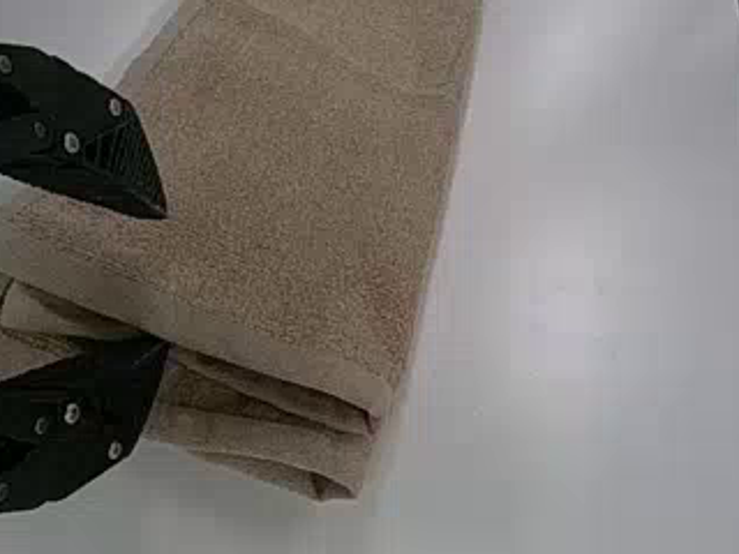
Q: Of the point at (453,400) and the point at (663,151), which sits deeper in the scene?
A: The farther one is the point at (663,151).
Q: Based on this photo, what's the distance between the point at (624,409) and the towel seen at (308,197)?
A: Roughly 21.9 cm in a straight line.
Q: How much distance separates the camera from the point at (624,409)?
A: Approximately 29.8 cm.
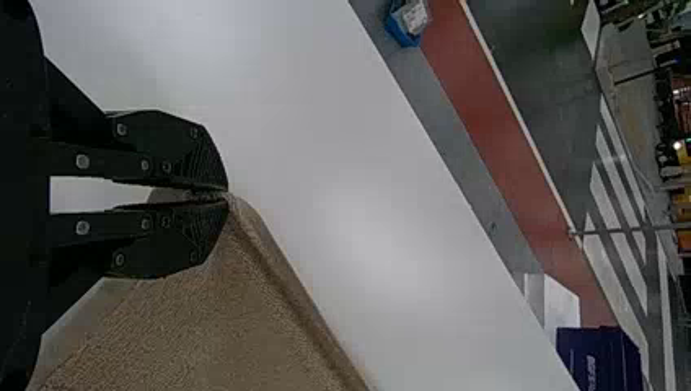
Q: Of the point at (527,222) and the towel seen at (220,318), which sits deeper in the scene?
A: The farther one is the point at (527,222).
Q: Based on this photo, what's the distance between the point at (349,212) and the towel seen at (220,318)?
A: Roughly 17.3 cm in a straight line.
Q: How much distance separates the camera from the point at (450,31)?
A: Approximately 243.4 cm.
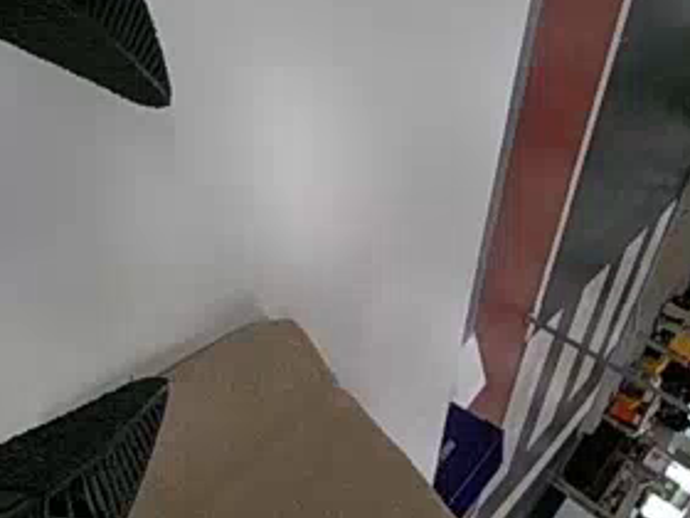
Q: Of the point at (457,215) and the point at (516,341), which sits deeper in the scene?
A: The farther one is the point at (516,341).
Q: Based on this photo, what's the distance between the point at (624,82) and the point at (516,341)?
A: Roughly 187.1 cm in a straight line.
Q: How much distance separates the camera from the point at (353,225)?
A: Approximately 44.2 cm.
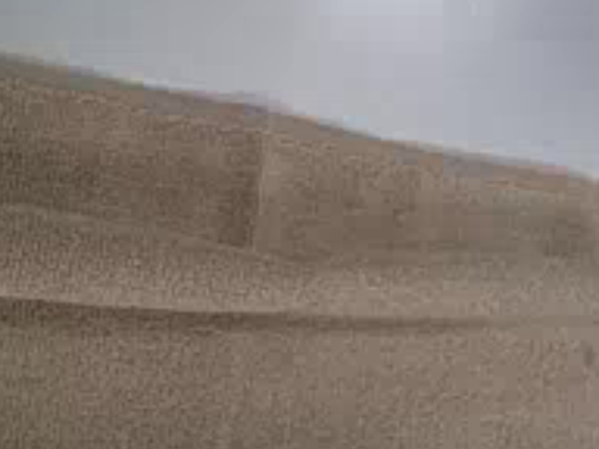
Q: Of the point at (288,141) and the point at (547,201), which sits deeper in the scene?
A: The farther one is the point at (547,201).
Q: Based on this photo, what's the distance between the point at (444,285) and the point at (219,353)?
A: Roughly 10.2 cm in a straight line.
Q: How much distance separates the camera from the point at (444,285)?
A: Approximately 30.3 cm.
